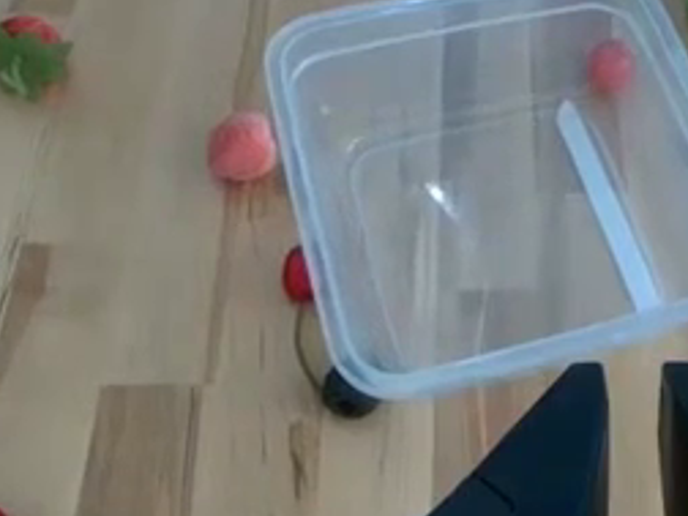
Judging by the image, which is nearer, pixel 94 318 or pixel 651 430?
pixel 651 430

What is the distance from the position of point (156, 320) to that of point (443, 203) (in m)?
0.13

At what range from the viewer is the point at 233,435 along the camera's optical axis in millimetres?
369

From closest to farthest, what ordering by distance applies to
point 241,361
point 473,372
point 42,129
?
1. point 473,372
2. point 241,361
3. point 42,129

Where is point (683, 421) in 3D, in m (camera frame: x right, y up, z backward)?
(0.034, -0.017, -0.085)

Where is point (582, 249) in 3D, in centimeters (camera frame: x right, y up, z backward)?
(10.7, 0.3, -38.6)

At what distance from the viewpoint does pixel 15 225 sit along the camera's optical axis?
421mm

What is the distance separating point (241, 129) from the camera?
41.4 centimetres

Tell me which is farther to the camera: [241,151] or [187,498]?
[241,151]

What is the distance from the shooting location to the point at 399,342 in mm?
378

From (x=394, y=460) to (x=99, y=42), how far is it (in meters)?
0.25

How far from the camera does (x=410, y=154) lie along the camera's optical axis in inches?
16.39

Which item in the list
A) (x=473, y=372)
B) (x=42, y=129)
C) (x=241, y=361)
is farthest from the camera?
(x=42, y=129)

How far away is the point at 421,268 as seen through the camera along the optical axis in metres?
0.39

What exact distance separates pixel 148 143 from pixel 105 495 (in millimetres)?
157

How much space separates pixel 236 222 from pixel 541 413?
33.1 cm

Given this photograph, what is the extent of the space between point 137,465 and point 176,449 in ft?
0.05

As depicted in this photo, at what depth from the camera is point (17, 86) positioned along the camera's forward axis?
0.45 metres

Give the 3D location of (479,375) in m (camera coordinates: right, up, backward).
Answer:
(0.053, -0.046, -0.345)

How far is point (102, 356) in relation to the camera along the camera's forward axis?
391 mm

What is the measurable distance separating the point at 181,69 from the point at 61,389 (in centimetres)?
15.9

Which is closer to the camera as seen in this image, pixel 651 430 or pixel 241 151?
pixel 651 430

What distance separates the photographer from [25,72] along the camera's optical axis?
0.45m
